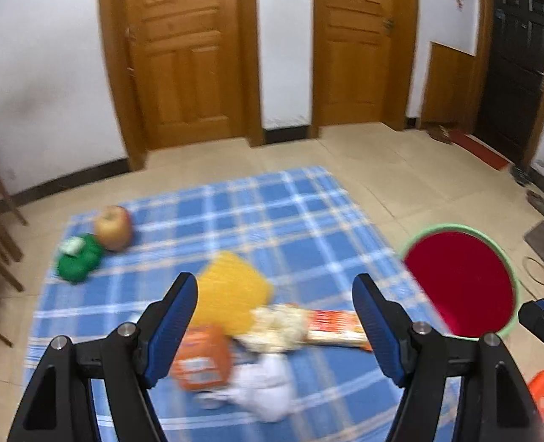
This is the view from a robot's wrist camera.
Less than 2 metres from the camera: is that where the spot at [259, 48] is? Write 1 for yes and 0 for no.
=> 1
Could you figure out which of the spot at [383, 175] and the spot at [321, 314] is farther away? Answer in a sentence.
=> When the spot at [383, 175] and the spot at [321, 314] are compared by camera distance, the farther is the spot at [383, 175].
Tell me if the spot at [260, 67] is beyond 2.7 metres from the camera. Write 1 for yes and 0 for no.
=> 0
